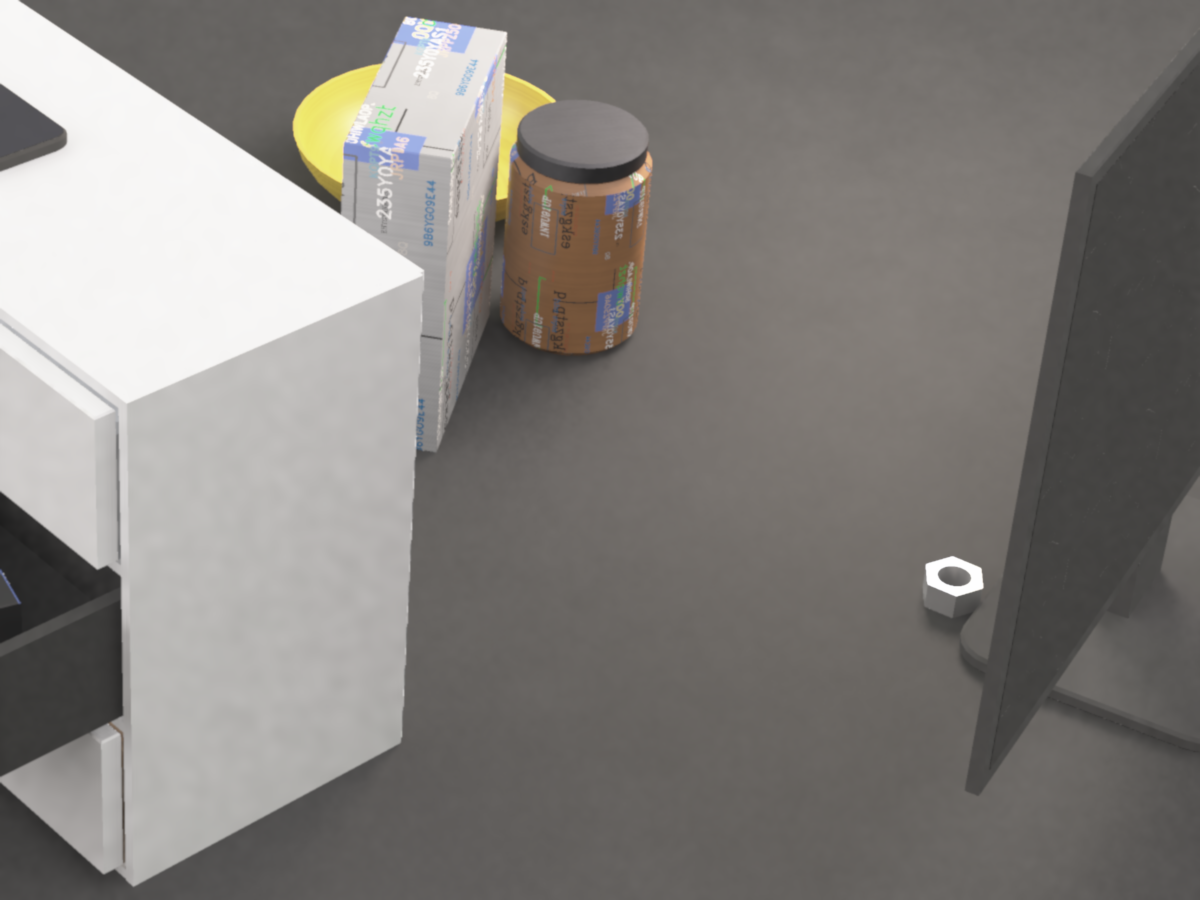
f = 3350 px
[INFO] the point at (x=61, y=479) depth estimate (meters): 1.6
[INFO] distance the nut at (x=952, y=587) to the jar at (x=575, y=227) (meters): 0.3
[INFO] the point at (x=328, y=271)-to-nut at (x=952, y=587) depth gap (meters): 0.3
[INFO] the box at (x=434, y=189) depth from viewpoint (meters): 1.9
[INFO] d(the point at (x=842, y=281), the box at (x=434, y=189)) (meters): 0.4
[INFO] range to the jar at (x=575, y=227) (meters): 2.1
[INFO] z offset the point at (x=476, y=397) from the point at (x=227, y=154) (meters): 0.4
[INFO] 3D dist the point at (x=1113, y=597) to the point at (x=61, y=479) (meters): 0.6
